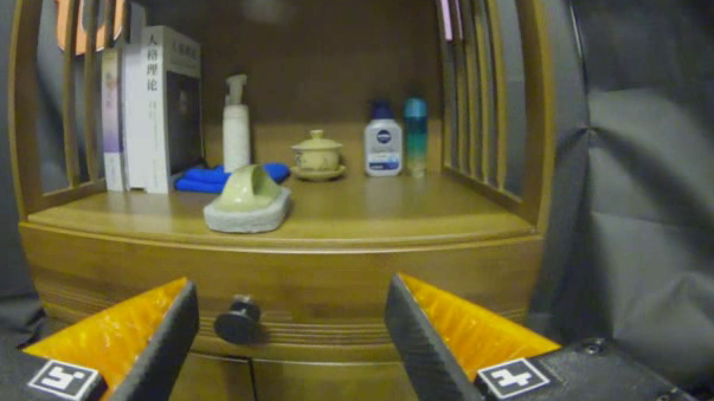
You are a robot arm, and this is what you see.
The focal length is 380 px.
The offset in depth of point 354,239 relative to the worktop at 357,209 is -9.7 centimetres.
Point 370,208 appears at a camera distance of 43.6 centimetres.
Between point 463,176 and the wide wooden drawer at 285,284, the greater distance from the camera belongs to point 463,176.
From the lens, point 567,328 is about 89.2 centimetres away.
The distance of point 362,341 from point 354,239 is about 11.7 centimetres.
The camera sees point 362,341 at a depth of 34.1 centimetres.
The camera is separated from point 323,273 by 32.2 centimetres.
